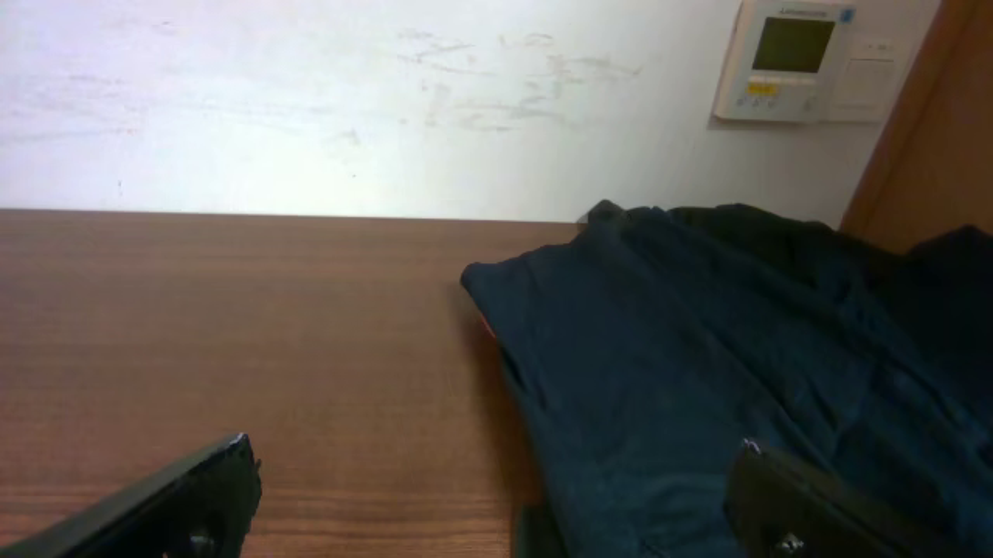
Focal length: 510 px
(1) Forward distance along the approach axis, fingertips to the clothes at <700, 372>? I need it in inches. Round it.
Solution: 8 in.
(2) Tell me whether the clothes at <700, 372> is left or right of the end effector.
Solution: Right.
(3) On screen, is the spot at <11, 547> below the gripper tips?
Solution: Yes.
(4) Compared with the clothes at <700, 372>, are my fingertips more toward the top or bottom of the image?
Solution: Bottom.
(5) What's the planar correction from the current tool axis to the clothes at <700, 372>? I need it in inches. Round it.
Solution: 6 in right, 5 in down.
